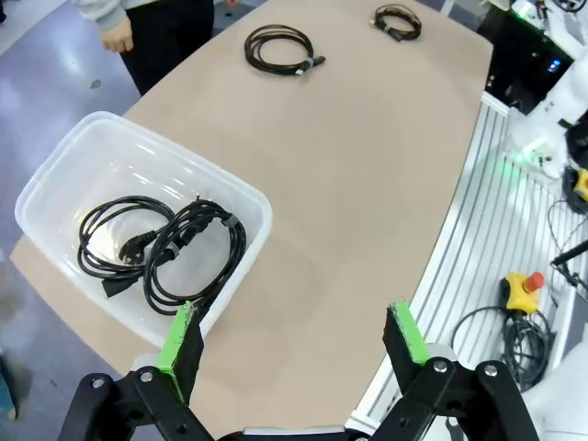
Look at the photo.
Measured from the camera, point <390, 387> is 22.1 inches away.
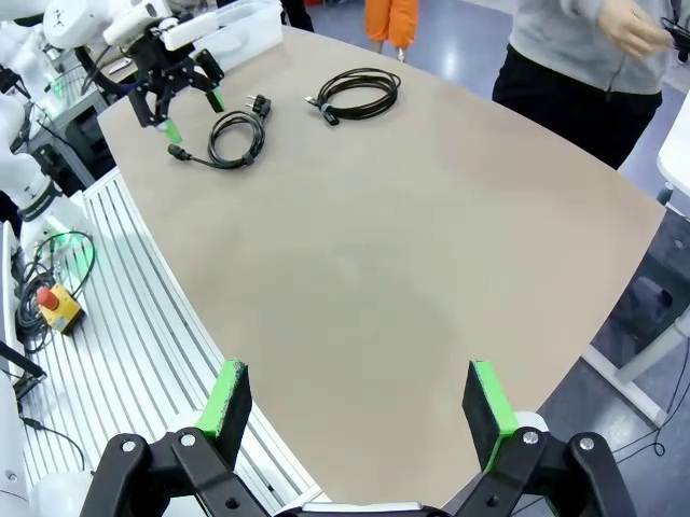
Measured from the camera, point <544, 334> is 15.1 inches away.
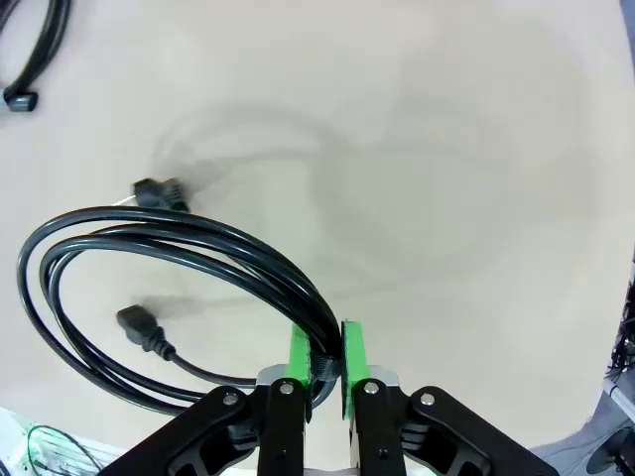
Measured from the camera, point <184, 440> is 3.3 inches away.
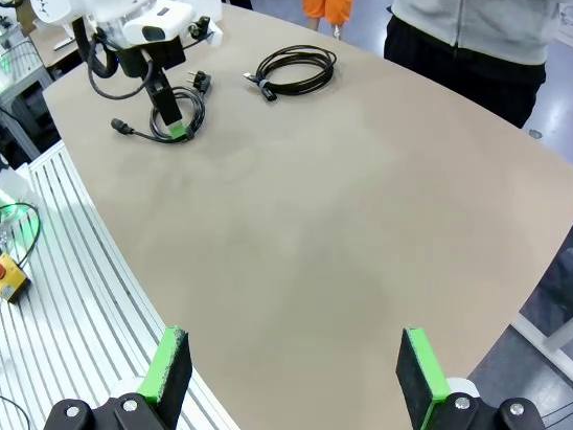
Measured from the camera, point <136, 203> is 21.9 inches away.
